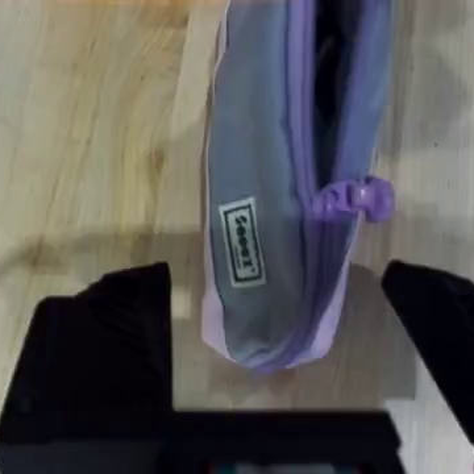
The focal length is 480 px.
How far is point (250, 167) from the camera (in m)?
0.21
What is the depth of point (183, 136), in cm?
28.9
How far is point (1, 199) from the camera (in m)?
0.29
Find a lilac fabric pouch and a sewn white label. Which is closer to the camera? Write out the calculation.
Lilac fabric pouch: pixel (302, 48), depth ≈ 18.7 cm
Sewn white label: pixel (246, 269), depth ≈ 22.0 cm
Compare the depths: 18.7 < 22.0
Closer: lilac fabric pouch
